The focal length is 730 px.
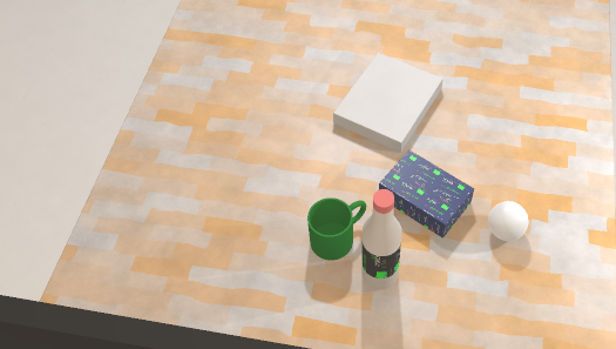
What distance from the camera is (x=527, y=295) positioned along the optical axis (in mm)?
1169

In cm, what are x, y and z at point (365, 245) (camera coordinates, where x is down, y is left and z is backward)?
(10.6, -8.7, -109.8)

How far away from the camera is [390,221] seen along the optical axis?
104.7 centimetres

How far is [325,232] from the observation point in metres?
1.254

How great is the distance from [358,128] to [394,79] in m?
0.131

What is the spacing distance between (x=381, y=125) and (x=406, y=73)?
0.449 feet

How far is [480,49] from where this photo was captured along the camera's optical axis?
147.5cm

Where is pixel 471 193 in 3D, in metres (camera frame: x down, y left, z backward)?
(0.032, -0.279, -1.233)

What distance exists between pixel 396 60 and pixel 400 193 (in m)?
0.319

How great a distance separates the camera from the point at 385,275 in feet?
3.777

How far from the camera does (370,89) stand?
138.9 centimetres

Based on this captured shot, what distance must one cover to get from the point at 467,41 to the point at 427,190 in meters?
0.415

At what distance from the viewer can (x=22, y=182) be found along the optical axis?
7.424ft

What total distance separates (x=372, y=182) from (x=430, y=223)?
138 mm

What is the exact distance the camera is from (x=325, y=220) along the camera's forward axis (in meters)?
1.254

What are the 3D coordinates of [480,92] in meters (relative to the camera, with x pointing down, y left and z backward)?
(-0.161, -0.339, -1.413)

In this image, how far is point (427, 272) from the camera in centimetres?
120.4
